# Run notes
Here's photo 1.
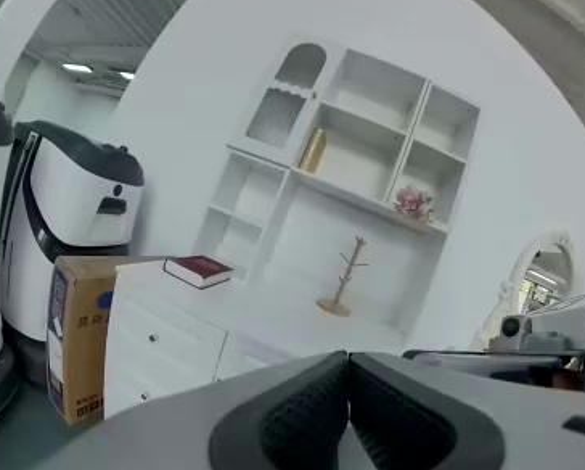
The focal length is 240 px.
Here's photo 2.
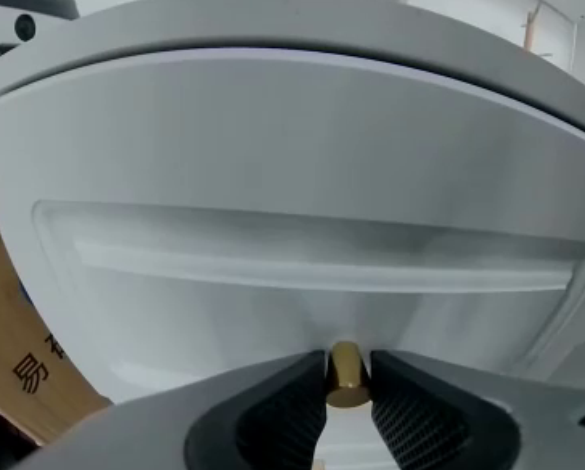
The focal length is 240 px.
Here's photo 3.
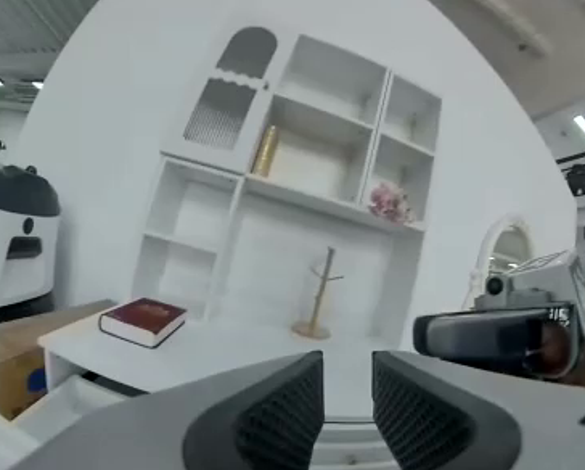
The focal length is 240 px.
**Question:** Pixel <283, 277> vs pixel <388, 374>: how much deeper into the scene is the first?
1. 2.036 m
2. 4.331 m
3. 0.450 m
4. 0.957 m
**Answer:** 4. 0.957 m

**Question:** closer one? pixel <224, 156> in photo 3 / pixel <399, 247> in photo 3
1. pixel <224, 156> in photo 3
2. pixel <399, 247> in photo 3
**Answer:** 1. pixel <224, 156> in photo 3

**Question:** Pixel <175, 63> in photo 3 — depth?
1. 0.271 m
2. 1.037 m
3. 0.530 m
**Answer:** 2. 1.037 m

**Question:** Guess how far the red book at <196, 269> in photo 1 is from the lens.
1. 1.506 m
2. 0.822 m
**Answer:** 2. 0.822 m

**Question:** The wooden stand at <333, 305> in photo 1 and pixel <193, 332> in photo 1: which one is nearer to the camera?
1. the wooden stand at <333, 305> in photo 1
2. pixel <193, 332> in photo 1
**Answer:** 2. pixel <193, 332> in photo 1

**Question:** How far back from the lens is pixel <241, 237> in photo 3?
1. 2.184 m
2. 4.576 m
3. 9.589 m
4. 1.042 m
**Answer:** 4. 1.042 m

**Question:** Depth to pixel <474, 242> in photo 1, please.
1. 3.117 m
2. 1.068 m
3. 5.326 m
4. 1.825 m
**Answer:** 2. 1.068 m

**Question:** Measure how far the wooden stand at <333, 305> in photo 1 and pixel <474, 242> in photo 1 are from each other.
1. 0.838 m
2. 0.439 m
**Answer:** 1. 0.838 m

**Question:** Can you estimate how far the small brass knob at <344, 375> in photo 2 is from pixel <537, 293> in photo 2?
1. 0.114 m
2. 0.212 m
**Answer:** 1. 0.114 m

